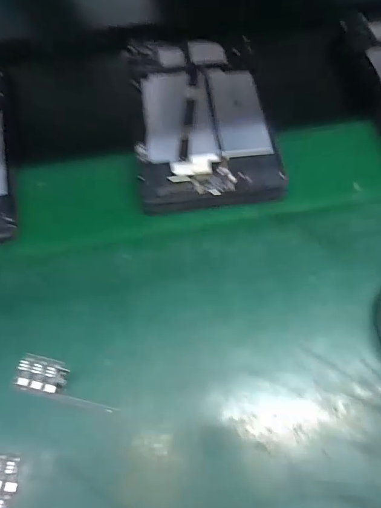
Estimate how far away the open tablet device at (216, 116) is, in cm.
42.8
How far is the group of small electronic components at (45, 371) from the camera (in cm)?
31.7
